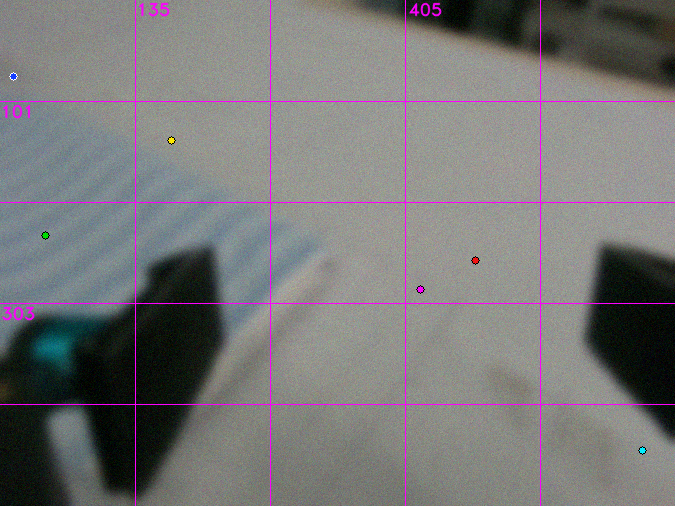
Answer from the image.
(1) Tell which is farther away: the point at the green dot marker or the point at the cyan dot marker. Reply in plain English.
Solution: Between the point at the green dot marker and the point at the cyan dot marker, the object deeper in the scene is the point at the green dot marker.
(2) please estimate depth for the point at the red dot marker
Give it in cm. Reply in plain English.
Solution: In camera coordinates, the point at the red dot marker has a depth of 22.1 cm.
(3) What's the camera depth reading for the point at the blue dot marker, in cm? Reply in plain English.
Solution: The point at the blue dot marker is at a depth of 36.7 cm.
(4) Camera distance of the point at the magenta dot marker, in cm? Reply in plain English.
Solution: The distance from the camera to the point at the magenta dot marker is 20.8 cm.
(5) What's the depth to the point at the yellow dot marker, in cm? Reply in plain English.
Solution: The range from the camera to the point at the yellow dot marker is 30.0 cm.
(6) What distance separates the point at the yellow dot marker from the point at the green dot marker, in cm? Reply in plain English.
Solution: The point at the yellow dot marker and the point at the green dot marker are 9.9 cm apart.
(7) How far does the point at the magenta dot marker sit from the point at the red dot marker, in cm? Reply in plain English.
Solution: The direct distance between the point at the red dot marker and the point at the magenta dot marker works out to 3.5 cm.
